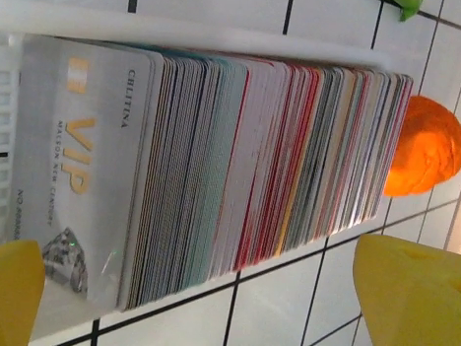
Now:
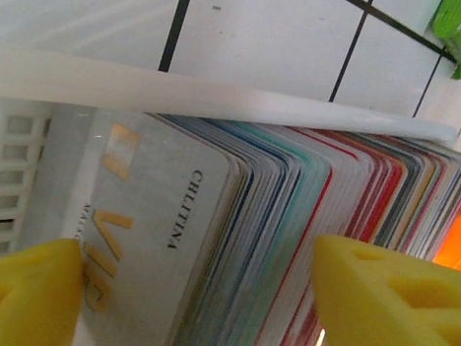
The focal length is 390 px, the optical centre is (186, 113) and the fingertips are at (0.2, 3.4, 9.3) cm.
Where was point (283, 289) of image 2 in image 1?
[232, 163]
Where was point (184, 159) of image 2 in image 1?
[121, 65]
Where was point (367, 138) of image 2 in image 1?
[301, 61]
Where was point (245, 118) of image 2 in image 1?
[184, 44]
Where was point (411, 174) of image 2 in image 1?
[330, 81]
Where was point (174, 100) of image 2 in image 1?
[118, 28]
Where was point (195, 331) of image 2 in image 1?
[161, 183]
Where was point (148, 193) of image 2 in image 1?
[101, 97]
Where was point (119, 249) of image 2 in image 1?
[89, 143]
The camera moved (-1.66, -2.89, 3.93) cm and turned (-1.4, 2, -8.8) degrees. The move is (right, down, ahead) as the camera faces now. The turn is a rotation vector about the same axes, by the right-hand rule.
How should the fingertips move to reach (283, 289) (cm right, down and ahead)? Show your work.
Same point in image 1: (232, 163)
Lens distortion: small
Corrected for the turn = (232, 163) rotated by (1.4, -2, 8.8) degrees = (211, 159)
Shift in y = 159 - 289 = -130 px
Pixels from centre = 159 - 113 = 46 px
Depth = (focal length × move down - pixels from centre × move ahead) / shift = (390 × (-2.89) - 46 × 3.93) / (-130) = (-1127.1 - 180.78) / (-130) = -1307.88 / (-130) = 10.1 cm
Right of the camera = (x - centre x) × depth / focal length = (283 - 186) × 10.1 / 390 = 2.5 cm
Down from the camera = (y - centre y) × depth / focal length = (289 - 113) × 10.1 / 390 = 4.6 cm
Offset = (right, down, depth) - fingertips = (2.5, 4.6, 10.1) - (0.2, 3.4, 9.3) = (2.3, 1.2, 0.8) cm
Is that point where the fingertips would close? maybe
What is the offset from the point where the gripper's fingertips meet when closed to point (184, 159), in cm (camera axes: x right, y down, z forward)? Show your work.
Same point in image 1: (121, 65)
Lens distortion: small
Corrected for the turn = (121, 65) rotated by (1.4, -2, 8.8) degrees = (116, 44)
Shift in y = 44 - 159 = -115 px
Pixels from centre = 44 - 113 = -69 px
Depth = (focal length × move down - pixels from centre × move ahead) / shift = (390 × (-2.89) - (-69) × 3.93) / (-115) = (-1127.1 - (-271.17)) / (-115) = -855.93 / (-115) = 7.4 cm
Right of the camera = (x - centre x) × depth / focal length = (184 - 186) × 7.4 / 390 = 0.0 cm
Down from the camera = (y - centre y) × depth / focal length = (159 - 113) × 7.4 / 390 = 0.9 cm
Offset = (right, down, depth) - fingertips = (0.0, 0.9, 7.4) - (0.2, 3.4, 9.3) = (-0.2, -2.5, -1.9) cm
Is that point where the fingertips would close? no
